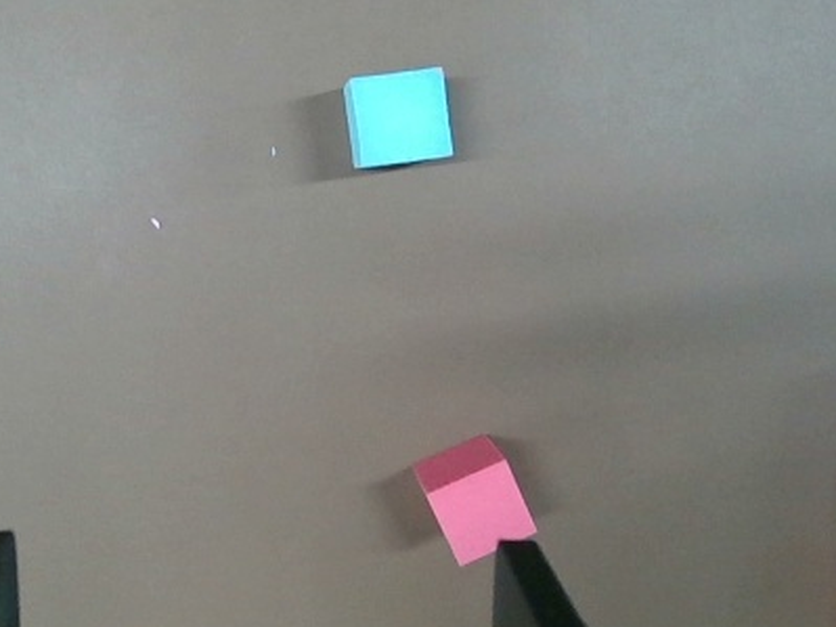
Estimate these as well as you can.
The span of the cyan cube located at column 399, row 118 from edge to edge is 7 cm.
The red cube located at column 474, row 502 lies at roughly 57 cm from the camera.
